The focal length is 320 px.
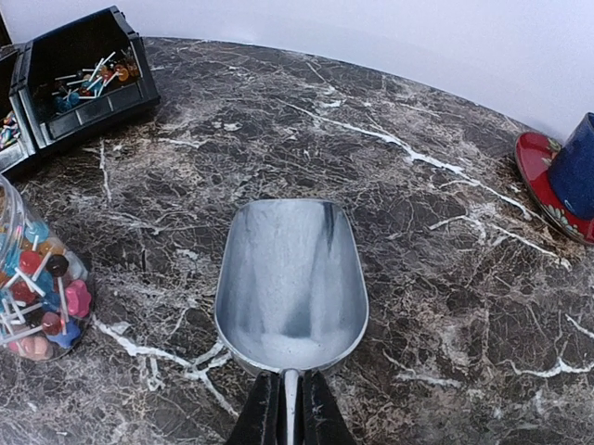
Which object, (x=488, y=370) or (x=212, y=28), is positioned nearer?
(x=488, y=370)

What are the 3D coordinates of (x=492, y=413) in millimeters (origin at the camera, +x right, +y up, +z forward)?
(137, -128, 156)

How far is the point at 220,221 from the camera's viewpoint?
0.23 meters

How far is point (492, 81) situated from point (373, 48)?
17.0 cm

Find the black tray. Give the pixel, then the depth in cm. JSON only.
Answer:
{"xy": [93, 116], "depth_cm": 23.9}

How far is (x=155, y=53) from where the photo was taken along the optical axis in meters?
0.36

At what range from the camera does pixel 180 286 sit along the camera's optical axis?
196 mm

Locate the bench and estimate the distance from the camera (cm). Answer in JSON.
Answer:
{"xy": [445, 278], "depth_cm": 21.0}

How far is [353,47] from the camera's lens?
0.37m

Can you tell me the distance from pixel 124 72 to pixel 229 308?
0.33m

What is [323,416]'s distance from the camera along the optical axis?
6.4 cm

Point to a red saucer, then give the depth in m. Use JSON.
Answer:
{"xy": [534, 162], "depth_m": 0.278}

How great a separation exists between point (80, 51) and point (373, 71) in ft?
1.21

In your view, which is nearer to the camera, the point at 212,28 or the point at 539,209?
the point at 539,209

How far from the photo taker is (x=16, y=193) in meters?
0.12

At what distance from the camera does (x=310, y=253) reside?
0.15 metres

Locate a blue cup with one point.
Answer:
(575, 162)

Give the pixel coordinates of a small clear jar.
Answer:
(11, 209)

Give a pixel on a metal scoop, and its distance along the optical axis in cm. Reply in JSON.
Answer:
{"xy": [290, 278], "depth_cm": 13.9}

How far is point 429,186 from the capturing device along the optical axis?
0.842ft

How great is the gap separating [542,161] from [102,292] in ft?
1.47

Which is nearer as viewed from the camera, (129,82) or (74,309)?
(74,309)

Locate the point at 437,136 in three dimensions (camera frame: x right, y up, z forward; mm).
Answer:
(154, 89, 296)
